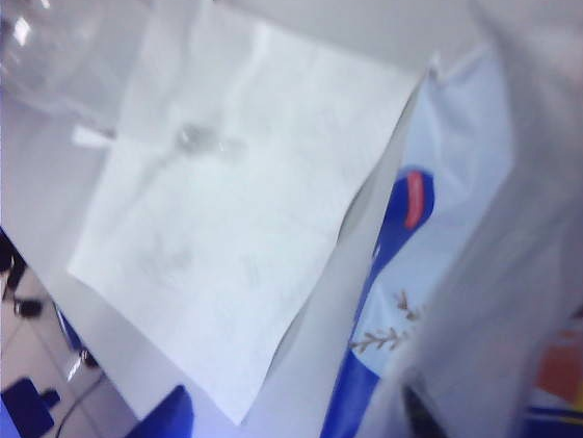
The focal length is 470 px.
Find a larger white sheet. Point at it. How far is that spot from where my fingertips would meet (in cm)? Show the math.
Where the fingertips would meet: pixel (294, 391), depth ≈ 9.6 cm
Larger white sheet: pixel (206, 248), depth ≈ 25.6 cm
Ahead = object depth - fingertip depth = 25.6 - 9.6 = 16.0 cm
Right of the fingertips ≈ -6.3 cm
Down from the fingertips ≈ -1.5 cm
Total distance = sqrt(ahead^2 + right^2 + down^2) = sqrt(16.0^2 + (-6.3)^2 + (-1.5)^2) = 17.3 cm
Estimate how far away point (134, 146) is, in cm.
30.6
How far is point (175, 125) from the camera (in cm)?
28.9
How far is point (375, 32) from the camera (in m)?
0.246
